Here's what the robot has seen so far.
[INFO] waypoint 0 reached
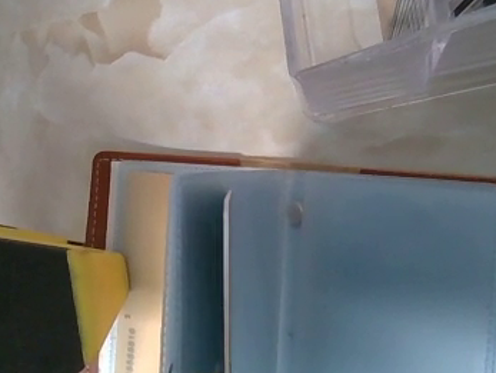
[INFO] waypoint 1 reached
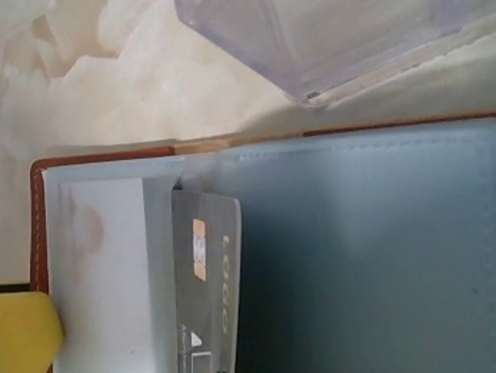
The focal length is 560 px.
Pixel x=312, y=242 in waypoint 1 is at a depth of ten centimetres.
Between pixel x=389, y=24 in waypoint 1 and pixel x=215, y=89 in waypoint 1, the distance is four centimetres.
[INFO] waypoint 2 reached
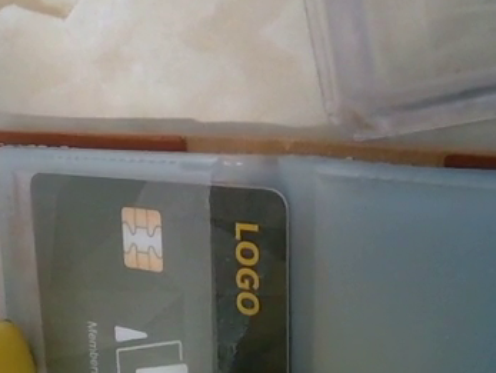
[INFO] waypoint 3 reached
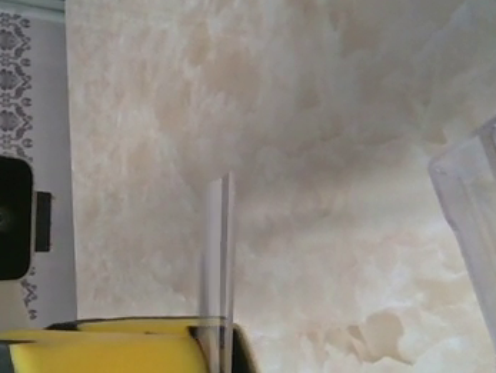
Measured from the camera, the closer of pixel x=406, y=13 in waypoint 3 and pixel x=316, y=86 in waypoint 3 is pixel x=406, y=13 in waypoint 3.
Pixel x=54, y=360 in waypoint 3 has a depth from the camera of eleven centimetres.
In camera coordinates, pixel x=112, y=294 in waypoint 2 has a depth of eleven centimetres.
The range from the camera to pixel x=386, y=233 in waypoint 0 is fourteen centimetres.
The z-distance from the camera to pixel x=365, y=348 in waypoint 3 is thirty-one centimetres.
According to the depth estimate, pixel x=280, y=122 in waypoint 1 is eleven centimetres from the camera.
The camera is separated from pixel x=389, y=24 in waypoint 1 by ten centimetres.
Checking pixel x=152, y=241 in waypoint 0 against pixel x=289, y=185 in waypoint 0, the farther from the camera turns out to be pixel x=152, y=241 in waypoint 0.
